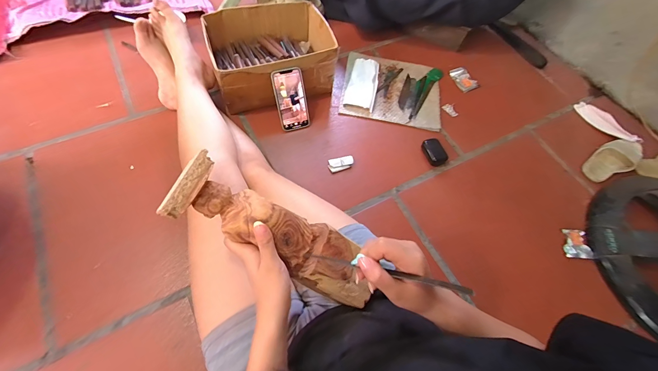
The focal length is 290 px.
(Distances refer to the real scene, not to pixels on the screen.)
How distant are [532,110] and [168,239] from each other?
1434mm

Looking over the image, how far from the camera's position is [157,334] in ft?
1.866

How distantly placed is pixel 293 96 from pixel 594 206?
897mm

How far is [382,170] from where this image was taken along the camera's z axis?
799 mm

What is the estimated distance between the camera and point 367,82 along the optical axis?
91.8cm

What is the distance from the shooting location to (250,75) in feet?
2.348

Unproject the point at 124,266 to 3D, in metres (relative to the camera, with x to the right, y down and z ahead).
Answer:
(-0.435, 0.173, 0.619)

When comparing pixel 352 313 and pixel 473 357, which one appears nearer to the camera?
pixel 473 357

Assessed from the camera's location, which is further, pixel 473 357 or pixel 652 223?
pixel 652 223

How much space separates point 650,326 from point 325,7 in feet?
4.260

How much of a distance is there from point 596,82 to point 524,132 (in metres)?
0.500

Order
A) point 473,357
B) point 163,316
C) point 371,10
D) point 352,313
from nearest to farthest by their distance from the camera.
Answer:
1. point 473,357
2. point 352,313
3. point 163,316
4. point 371,10

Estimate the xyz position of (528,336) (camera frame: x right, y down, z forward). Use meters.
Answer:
(0.280, 0.213, 0.408)

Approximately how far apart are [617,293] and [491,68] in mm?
916

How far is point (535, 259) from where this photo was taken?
741 millimetres

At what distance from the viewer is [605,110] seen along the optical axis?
1009 millimetres

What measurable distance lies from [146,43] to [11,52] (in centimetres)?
49.6

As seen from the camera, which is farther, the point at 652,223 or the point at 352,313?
the point at 652,223

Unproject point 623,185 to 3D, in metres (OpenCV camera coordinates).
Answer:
(0.875, 0.001, 0.862)

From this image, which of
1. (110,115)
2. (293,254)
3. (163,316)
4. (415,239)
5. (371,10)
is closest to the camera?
(293,254)

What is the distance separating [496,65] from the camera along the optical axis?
1200 millimetres

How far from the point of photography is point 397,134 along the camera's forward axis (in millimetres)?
830

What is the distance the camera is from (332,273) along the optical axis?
0.401m
